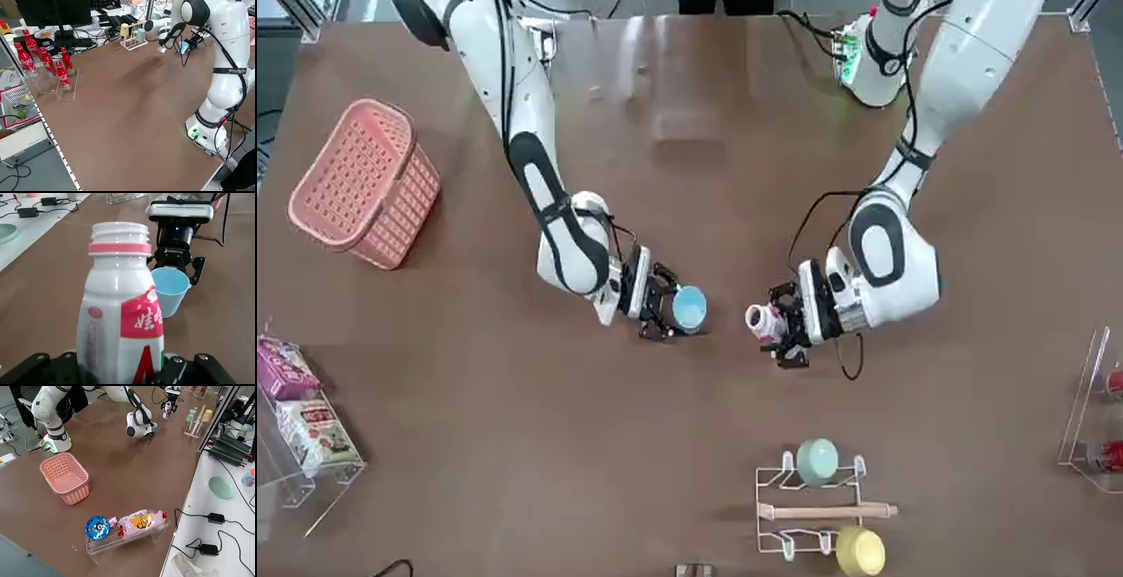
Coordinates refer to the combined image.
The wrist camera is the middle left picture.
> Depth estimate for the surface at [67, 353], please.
It's about 0.112 m away.
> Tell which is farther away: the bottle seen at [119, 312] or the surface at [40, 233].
Probably the surface at [40, 233].
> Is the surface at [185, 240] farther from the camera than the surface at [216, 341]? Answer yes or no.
Yes
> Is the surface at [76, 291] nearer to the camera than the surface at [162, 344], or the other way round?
The surface at [162, 344] is closest.
